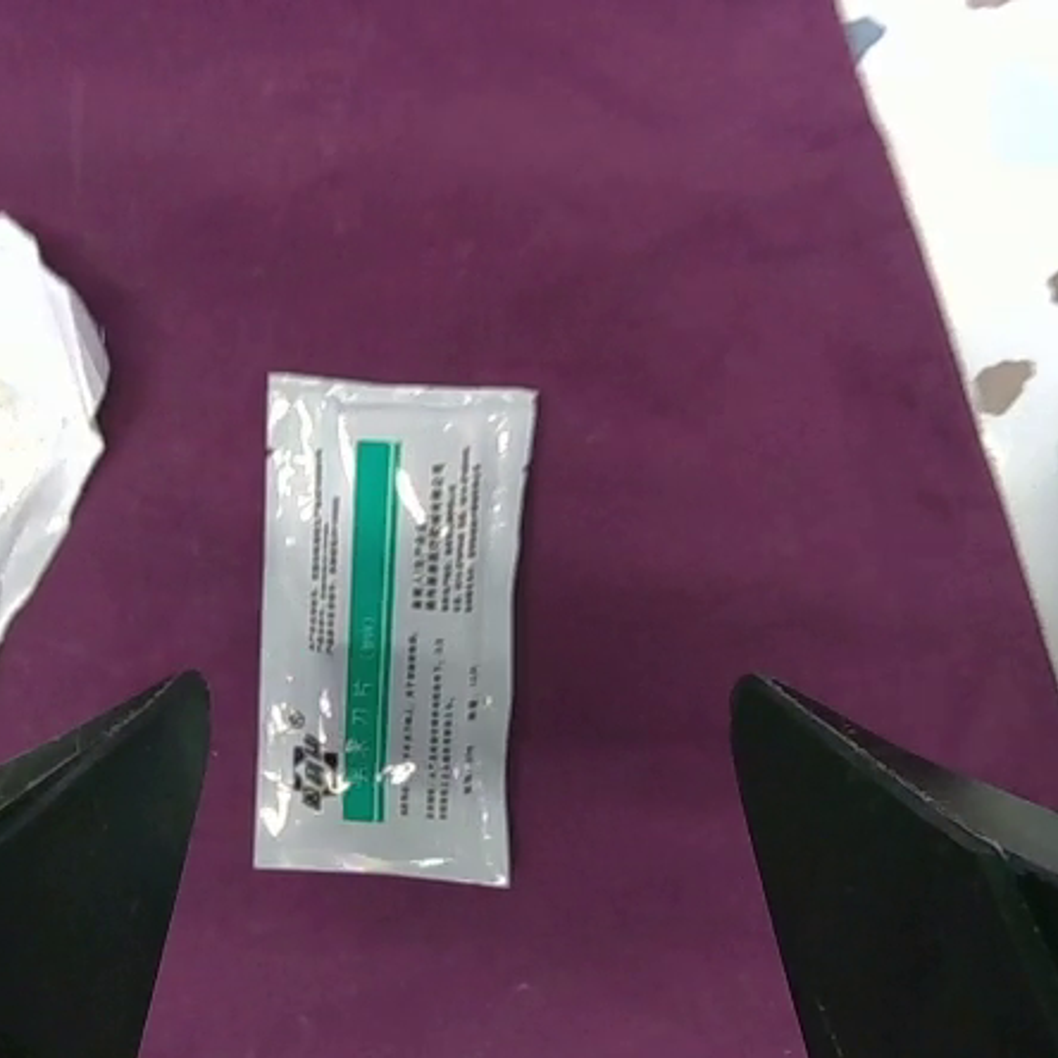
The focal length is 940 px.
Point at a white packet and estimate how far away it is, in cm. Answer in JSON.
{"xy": [396, 482], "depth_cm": 16.7}
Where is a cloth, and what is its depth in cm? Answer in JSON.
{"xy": [625, 208], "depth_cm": 15.7}
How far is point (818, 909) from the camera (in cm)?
11.2
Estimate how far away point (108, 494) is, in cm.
17.4
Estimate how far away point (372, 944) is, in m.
0.189
